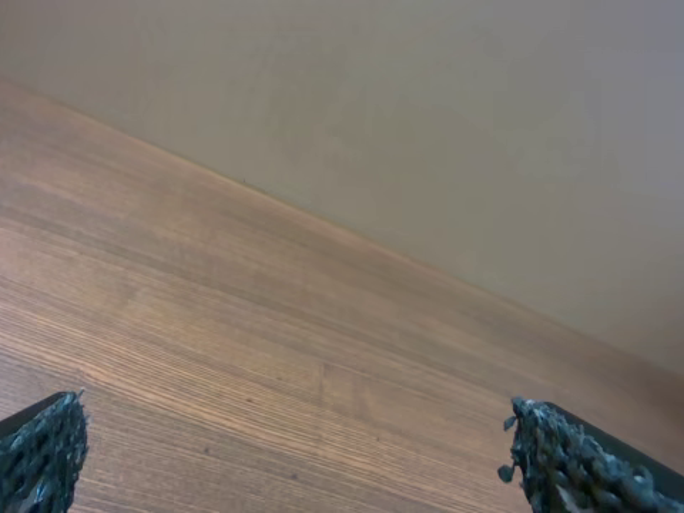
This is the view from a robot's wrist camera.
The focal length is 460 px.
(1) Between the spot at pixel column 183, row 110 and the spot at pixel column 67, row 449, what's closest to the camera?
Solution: the spot at pixel column 67, row 449
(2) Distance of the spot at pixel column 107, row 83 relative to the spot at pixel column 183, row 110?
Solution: I'd say 9.4cm.
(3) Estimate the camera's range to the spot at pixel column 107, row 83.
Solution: About 53.9cm.
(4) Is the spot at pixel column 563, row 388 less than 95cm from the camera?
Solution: yes
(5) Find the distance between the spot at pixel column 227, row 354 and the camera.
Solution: Depth: 34.3cm.
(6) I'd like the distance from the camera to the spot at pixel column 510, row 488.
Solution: Roughly 37.3cm from the viewpoint.
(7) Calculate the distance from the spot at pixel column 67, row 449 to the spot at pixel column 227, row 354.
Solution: Approximately 26.2cm.
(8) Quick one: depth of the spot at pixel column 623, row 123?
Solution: 58.1cm.
